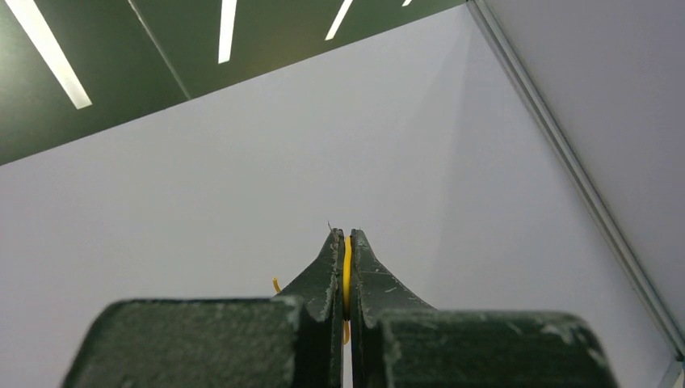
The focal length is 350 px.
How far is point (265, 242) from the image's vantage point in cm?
51.0

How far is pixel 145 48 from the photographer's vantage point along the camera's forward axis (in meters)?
1.979

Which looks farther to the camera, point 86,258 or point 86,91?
point 86,91

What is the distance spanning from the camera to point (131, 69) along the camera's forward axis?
2.022 metres

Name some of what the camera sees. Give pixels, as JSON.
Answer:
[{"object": "thin curly yellow wire", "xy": [346, 263]}]

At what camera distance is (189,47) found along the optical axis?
2198 mm

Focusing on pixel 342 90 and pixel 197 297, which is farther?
pixel 342 90

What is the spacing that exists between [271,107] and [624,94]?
666mm

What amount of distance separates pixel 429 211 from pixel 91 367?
0.624 m

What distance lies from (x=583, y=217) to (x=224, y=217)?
76.5 cm

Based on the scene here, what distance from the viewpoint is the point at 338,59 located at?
629 mm

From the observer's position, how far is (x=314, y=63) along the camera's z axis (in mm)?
609

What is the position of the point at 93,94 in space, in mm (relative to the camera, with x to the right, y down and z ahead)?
(-1472, -577, 1991)

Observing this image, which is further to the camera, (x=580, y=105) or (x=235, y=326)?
(x=580, y=105)

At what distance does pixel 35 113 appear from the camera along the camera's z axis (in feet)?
6.035

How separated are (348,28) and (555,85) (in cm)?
259.5

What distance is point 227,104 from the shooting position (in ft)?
1.748

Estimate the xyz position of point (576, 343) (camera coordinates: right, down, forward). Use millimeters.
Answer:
(21, 14, 31)
